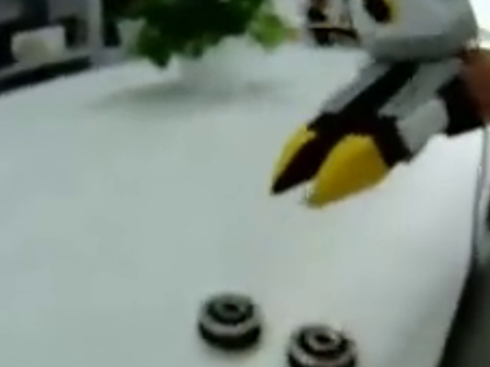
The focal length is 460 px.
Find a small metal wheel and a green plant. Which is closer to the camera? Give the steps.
Small metal wheel: at (320, 355), depth ≈ 26.8 cm
Green plant: at (186, 9), depth ≈ 79.7 cm
Comparison: 26.8 < 79.7
Closer to the camera: small metal wheel
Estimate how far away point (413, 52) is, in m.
0.267
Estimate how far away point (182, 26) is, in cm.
82.2
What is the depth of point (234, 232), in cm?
42.9
